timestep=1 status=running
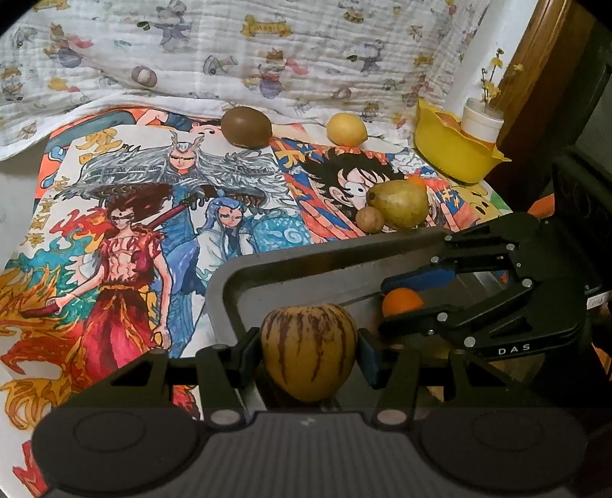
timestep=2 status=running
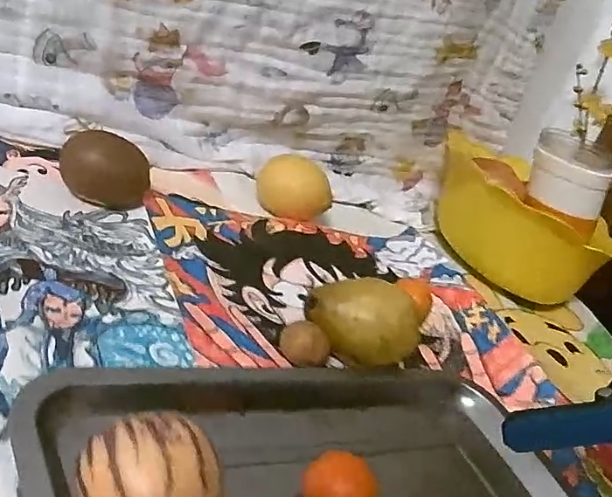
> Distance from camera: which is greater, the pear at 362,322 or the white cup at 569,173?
the white cup
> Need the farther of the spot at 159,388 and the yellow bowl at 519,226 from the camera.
the yellow bowl at 519,226
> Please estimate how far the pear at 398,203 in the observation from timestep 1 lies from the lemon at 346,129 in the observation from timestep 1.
roughly 184 mm
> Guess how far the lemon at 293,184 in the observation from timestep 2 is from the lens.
roughly 530 mm
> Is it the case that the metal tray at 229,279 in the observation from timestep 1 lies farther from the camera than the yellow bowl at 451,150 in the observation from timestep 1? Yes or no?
no
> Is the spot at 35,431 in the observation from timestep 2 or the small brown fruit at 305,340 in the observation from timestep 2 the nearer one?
the spot at 35,431 in the observation from timestep 2
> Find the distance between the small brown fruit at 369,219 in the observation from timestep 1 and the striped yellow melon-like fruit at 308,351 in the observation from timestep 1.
roughly 184 mm
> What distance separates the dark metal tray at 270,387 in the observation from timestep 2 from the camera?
roughly 325 mm
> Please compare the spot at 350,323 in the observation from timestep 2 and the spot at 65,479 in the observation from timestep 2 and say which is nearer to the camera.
the spot at 65,479 in the observation from timestep 2
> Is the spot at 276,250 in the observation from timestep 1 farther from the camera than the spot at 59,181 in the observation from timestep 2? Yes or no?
no
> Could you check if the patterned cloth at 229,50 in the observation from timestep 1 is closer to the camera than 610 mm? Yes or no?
yes
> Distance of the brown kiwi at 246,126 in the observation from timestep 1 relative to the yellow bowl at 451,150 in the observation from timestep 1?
roughly 362 mm
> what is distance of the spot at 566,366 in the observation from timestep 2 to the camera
roughly 560 mm
